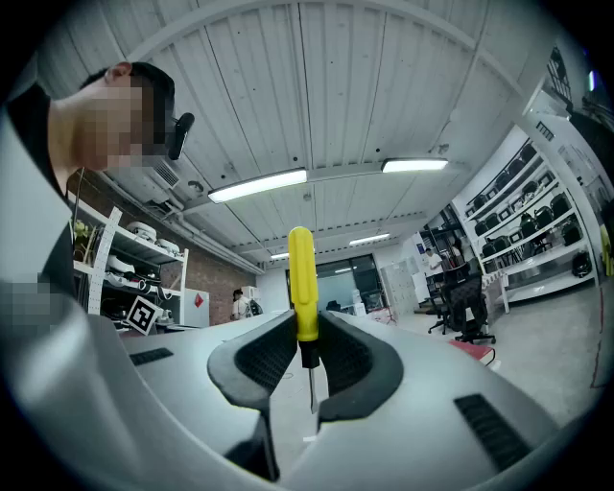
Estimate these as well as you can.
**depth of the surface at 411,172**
2.21 m

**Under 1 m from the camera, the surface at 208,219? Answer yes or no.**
no

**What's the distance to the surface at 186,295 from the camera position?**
1.50 m

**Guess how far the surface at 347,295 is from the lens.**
4.68 m

